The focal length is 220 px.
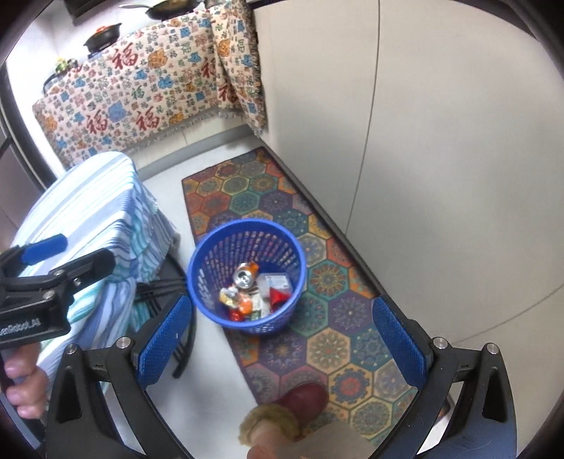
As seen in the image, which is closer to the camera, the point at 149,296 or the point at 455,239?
the point at 455,239

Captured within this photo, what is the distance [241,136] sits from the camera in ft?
3.72

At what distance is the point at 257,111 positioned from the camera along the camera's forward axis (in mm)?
745

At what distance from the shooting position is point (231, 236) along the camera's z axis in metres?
0.51

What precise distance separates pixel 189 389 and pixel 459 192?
0.80 metres

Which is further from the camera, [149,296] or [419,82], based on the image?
[149,296]

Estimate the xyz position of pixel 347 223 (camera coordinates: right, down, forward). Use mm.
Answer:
(180, -27, 566)

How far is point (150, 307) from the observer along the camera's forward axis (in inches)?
17.69

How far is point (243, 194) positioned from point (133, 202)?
594 mm

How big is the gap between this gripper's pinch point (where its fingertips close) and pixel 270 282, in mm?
439

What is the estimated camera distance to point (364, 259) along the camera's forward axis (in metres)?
0.56

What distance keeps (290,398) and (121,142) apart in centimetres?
122.0

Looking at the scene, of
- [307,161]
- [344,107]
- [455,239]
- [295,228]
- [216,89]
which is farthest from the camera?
[216,89]

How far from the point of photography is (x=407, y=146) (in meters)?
0.27

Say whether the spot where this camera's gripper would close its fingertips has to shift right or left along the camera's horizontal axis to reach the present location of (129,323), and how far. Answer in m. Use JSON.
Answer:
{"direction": "left", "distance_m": 0.273}

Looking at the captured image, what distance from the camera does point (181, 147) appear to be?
3.313ft

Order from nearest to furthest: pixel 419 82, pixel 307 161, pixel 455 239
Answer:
pixel 419 82, pixel 455 239, pixel 307 161

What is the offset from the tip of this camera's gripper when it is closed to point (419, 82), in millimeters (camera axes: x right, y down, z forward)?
(182, -234, 60)

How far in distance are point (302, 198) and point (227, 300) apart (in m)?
0.49

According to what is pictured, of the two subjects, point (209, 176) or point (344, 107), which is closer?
point (344, 107)

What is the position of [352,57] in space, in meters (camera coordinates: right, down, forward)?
(0.123, -0.298, 0.265)

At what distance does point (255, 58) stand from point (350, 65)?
1.533ft

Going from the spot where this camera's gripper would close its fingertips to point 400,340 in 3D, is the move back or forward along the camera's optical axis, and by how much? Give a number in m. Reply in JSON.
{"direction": "back", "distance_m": 0.057}

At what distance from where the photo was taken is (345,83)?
1.050 ft

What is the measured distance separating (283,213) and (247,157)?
424 millimetres

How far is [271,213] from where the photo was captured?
82.4 centimetres

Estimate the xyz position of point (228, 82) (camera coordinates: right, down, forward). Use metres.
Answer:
(-0.232, -0.683, 0.796)
